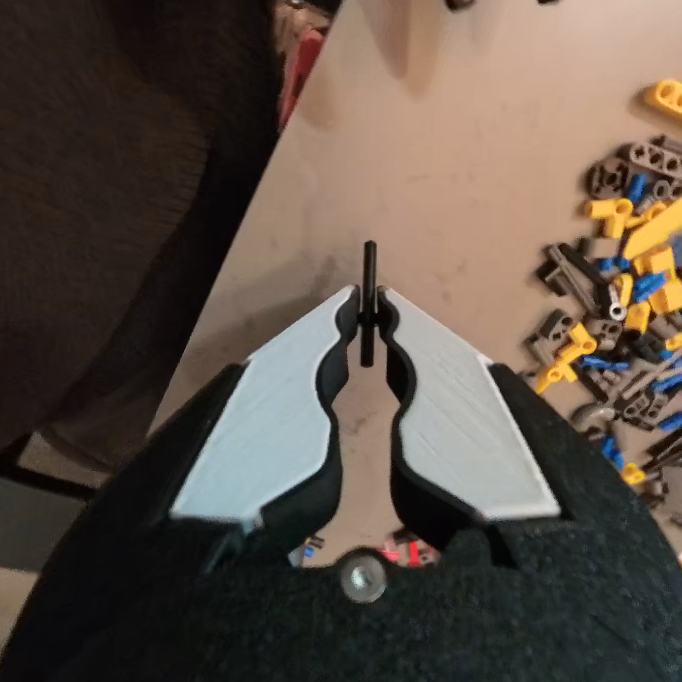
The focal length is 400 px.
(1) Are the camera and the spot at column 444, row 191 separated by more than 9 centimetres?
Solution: Yes.
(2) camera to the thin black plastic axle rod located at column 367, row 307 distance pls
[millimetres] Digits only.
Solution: 140
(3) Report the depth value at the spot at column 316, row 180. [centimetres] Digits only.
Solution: 15.4
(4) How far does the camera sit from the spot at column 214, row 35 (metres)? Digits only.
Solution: 0.144
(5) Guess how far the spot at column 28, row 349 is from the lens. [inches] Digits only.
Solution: 6.3
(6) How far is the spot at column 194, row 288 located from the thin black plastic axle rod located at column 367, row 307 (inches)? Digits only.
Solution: 3.6
